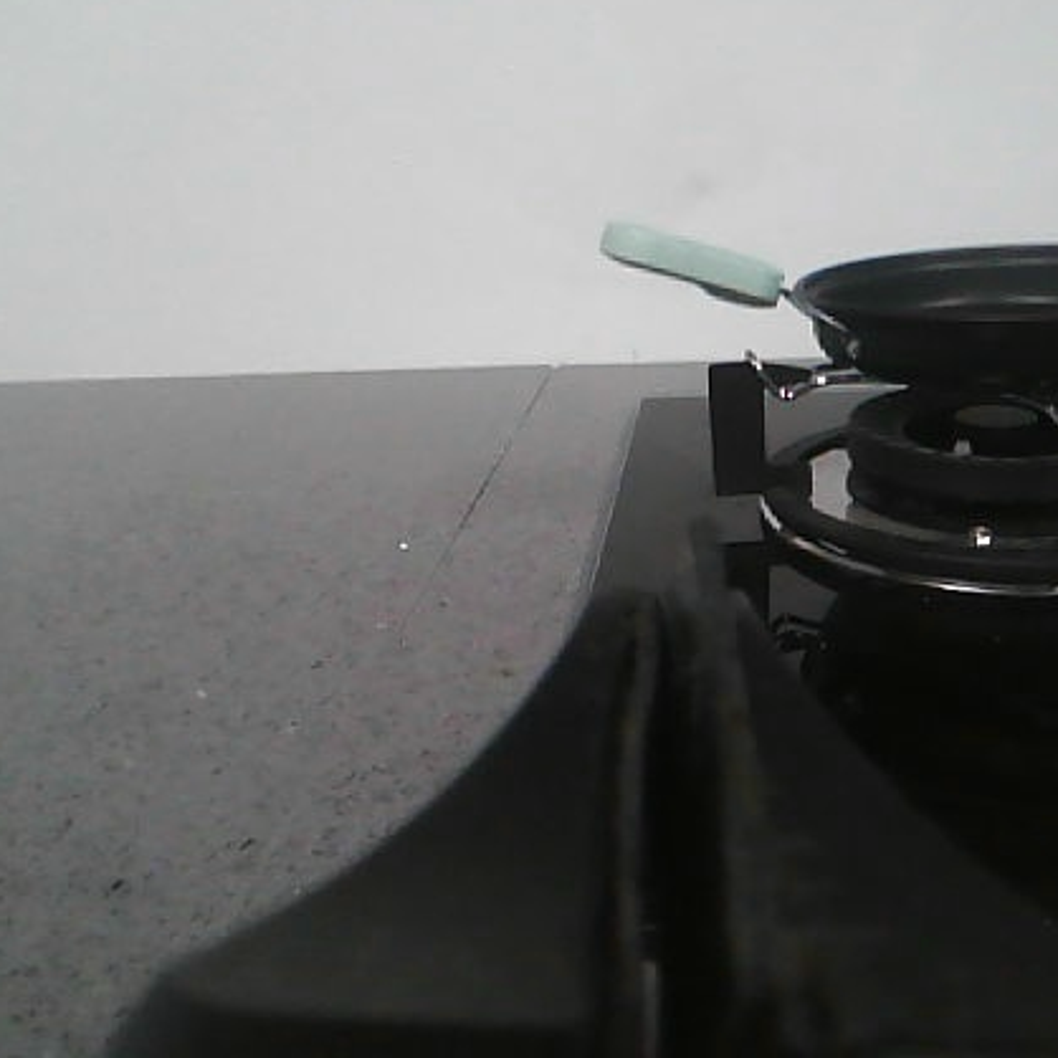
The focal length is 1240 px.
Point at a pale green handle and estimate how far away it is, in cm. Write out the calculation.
Location: (740, 279)
Opposite edges: (603, 239), (781, 290)
Span in pixels = √((781 - 603)² + (290 - 239)²) = 185 px
Actual span ≈ 6.3 cm
Depth = focal length × actual span / span in pixels = 1240 × 6.3 / 185 = 42.2 cm
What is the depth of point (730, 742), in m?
0.090
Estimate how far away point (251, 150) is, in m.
0.724
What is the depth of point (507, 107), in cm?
71.3
